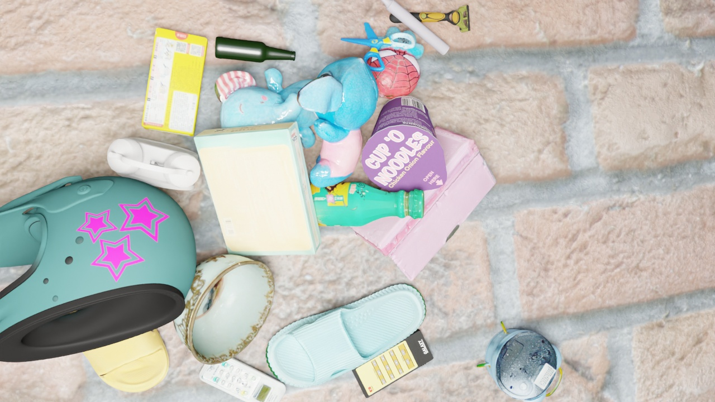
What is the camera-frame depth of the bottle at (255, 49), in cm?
80.2
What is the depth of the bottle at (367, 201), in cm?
78.0
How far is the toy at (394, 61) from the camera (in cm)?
84.0
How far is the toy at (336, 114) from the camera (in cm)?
74.5
